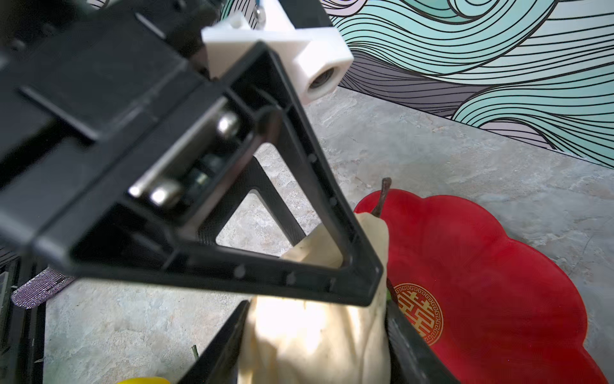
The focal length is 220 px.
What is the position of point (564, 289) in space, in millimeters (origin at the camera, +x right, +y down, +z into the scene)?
(215, 81, 186)

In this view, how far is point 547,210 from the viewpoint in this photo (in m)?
0.278

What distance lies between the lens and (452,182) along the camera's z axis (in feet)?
1.090

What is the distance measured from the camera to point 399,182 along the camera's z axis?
1.157 feet

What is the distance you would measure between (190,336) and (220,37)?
33.3cm

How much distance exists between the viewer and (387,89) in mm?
512

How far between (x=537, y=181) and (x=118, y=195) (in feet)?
1.435

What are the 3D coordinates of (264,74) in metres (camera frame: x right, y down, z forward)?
(-0.014, -0.029, 0.058)

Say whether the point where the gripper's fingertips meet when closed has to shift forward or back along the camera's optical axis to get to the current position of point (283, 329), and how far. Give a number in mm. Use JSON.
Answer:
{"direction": "back", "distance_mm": 21}

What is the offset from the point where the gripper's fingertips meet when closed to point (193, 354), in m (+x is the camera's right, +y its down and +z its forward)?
(-0.149, 0.138, 0.168)

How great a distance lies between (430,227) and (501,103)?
0.270 m

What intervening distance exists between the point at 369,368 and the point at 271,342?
0.108ft

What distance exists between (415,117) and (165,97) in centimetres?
47.2

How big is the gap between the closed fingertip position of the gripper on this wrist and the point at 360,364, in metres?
0.029

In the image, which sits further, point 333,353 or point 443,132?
point 443,132

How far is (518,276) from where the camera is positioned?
0.692 feet

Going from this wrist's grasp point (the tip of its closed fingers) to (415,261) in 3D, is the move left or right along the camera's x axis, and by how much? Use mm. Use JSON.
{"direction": "right", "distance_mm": 126}

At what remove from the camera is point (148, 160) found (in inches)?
1.67

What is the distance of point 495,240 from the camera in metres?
0.228

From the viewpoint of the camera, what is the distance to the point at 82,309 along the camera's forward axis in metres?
0.334

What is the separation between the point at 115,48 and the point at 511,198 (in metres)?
0.403

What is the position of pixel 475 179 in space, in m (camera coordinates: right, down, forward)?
(0.242, -0.014, 0.328)

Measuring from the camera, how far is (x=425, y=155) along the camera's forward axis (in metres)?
0.376

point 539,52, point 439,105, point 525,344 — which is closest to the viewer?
point 525,344

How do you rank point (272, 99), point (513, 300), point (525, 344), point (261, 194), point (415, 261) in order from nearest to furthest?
point (272, 99) → point (261, 194) → point (525, 344) → point (513, 300) → point (415, 261)
